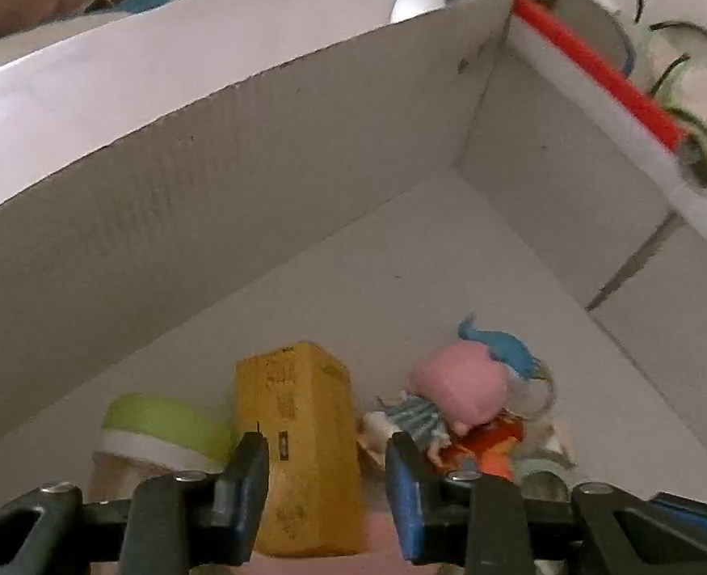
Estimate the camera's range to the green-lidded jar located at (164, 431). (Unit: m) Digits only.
0.172

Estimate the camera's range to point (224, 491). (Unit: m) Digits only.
0.102

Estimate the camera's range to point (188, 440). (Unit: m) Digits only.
0.174

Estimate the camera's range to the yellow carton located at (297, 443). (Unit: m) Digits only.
0.181

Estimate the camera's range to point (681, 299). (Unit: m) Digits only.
0.216

